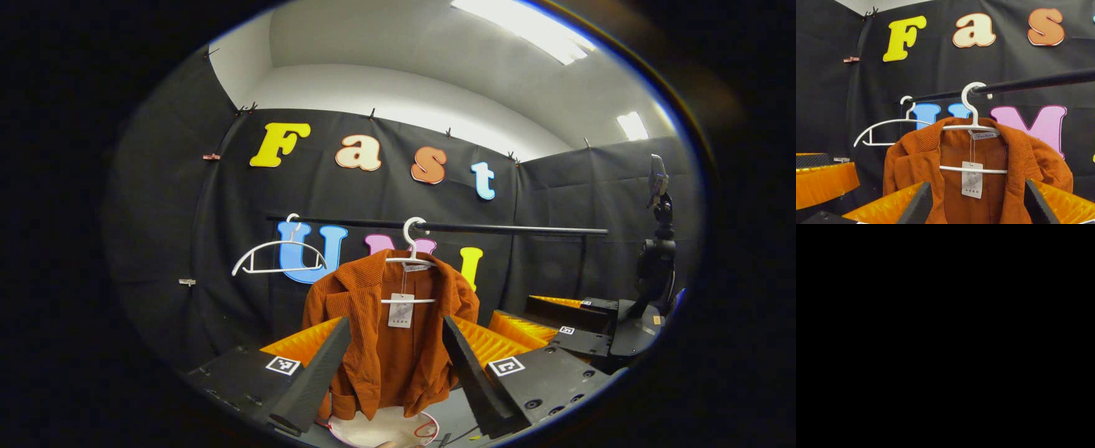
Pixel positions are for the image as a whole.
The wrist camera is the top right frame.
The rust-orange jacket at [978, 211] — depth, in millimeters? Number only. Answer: 364
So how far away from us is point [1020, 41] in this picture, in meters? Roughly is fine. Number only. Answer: 0.85
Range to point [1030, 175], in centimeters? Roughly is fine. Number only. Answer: 31
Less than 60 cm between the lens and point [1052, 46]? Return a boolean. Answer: False
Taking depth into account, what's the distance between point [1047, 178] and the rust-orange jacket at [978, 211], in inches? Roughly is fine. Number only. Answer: 7
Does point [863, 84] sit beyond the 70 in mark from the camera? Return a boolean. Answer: False
